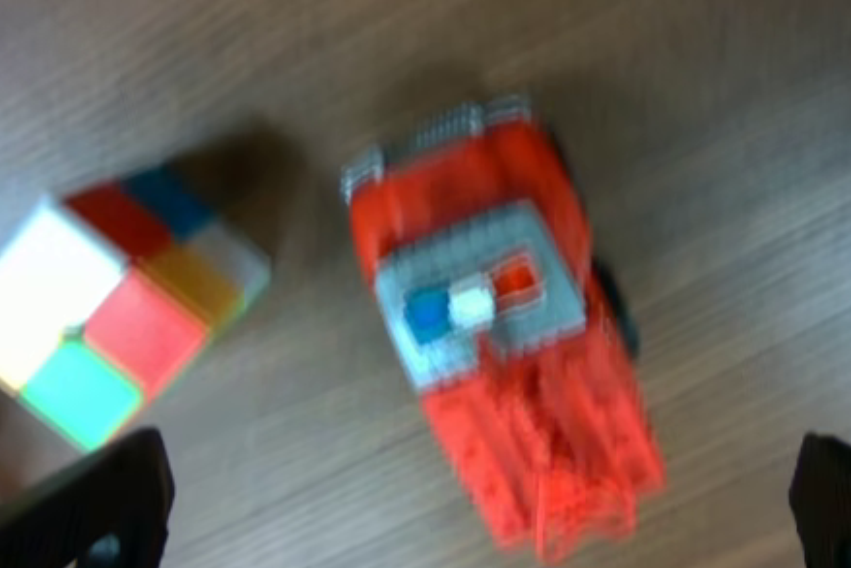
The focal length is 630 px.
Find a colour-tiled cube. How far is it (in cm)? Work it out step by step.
Location: (125, 274)
Edge pixels: (23, 225), (184, 368)
Size in pixels = √((184 - 23)² + (368 - 225)²) = 215 px
Actual size ≈ 5.0 cm
Depth = focal length · actual size / size in pixels = 630 · 5.0 / 215 = 14.7 cm
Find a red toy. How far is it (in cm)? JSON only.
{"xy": [473, 233], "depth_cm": 15.2}
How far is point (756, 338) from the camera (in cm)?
21.1
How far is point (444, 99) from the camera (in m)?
0.189
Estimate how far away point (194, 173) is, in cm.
19.5
